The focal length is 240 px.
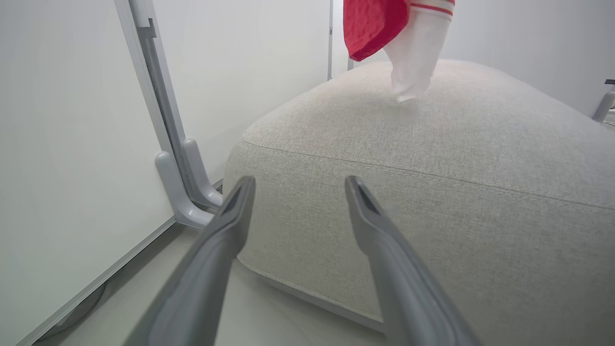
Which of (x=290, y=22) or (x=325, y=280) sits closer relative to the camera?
(x=325, y=280)

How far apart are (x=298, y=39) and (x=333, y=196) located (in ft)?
3.120

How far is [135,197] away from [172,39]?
1.119ft

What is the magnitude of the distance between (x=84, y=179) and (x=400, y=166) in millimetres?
498

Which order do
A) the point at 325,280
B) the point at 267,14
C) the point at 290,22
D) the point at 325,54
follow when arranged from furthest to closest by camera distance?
1. the point at 325,54
2. the point at 290,22
3. the point at 267,14
4. the point at 325,280

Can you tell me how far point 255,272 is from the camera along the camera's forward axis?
398mm

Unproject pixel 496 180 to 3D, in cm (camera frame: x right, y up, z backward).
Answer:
(17.8, -1.5, -21.6)

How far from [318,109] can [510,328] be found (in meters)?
0.347

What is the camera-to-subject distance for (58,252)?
1.181 feet

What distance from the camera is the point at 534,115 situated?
11.34 inches

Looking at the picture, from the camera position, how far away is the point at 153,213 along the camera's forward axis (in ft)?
1.704

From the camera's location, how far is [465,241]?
0.221 metres

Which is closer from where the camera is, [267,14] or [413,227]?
[413,227]

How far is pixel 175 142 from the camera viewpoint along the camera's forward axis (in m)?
0.550

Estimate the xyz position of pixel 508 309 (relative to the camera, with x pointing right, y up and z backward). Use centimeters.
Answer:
(20.1, -14.5, -22.2)

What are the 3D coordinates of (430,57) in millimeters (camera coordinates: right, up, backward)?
(151, 132, -284)

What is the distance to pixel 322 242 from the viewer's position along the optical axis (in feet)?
0.961

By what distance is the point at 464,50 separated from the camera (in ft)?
3.390

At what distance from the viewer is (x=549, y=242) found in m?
0.193

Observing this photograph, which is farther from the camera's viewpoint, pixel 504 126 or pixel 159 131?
pixel 159 131

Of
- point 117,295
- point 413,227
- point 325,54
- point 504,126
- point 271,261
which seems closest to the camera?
point 413,227

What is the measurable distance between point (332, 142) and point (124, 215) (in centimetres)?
45.1

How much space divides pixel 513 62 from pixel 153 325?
4.484 ft
